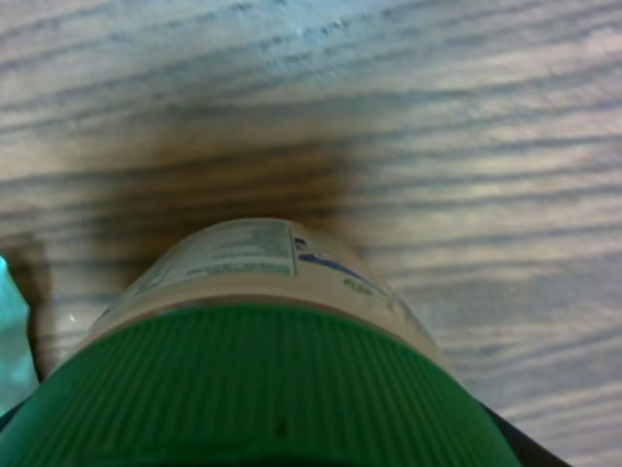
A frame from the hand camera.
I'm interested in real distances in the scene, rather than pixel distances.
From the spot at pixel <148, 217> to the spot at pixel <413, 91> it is 6.9 centimetres.
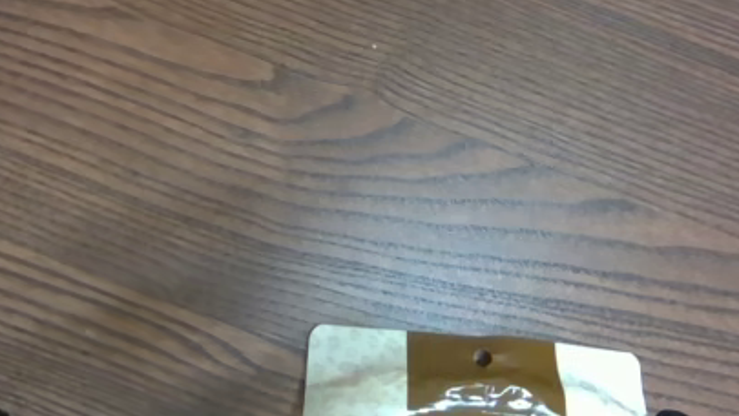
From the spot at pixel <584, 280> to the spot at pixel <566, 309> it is 1.7 centimetres.
